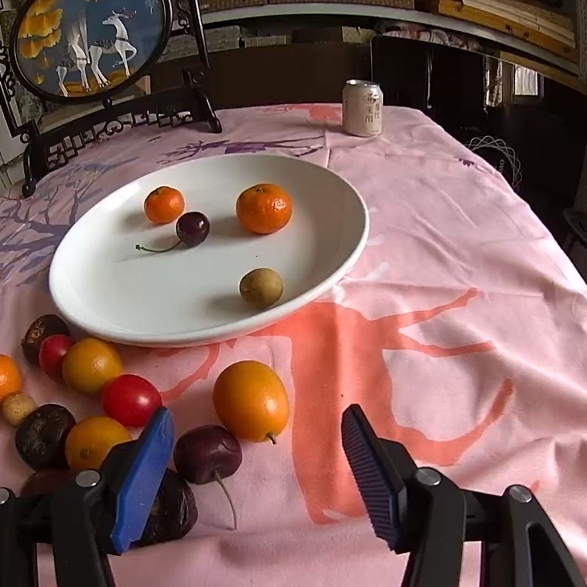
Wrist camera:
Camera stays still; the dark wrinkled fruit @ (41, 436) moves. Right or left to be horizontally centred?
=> right
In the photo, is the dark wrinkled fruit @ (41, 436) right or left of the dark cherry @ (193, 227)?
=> left
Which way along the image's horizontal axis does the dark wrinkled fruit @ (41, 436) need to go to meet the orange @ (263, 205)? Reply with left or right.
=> right
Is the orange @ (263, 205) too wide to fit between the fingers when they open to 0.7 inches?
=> yes
